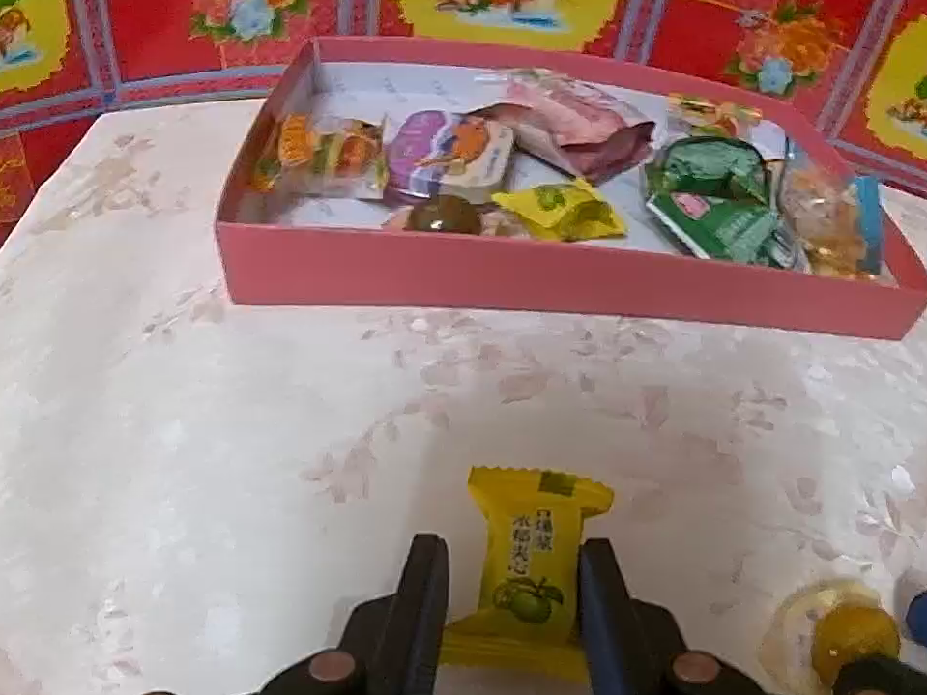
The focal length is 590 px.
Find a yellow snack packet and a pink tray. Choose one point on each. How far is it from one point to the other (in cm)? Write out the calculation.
Yellow snack packet: pixel (521, 624), depth ≈ 11.3 cm
Pink tray: pixel (269, 262), depth ≈ 16.6 cm
Difference in the image plane ≈ 11.5 cm
Depth difference = 16.6 - 11.3 = 5.3 cm
Straight-line distance = √(difference in the image plane² + depth difference²) = √(11.5² + 5.3²) = 12.7 cm
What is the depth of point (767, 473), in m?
0.172
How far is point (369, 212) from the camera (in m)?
0.215
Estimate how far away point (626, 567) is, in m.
0.147
